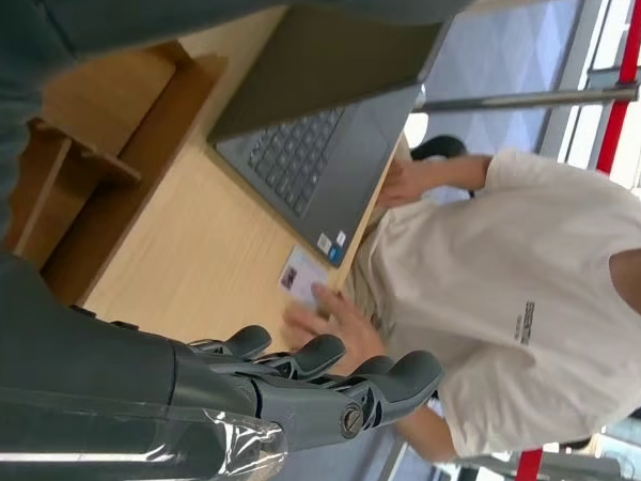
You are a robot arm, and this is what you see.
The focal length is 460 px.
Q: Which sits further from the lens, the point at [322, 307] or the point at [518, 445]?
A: The point at [518, 445].
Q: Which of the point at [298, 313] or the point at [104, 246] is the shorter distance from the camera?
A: The point at [104, 246].
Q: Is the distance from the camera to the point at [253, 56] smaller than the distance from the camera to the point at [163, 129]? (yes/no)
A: No.
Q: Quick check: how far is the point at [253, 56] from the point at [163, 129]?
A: ~0.179 m.
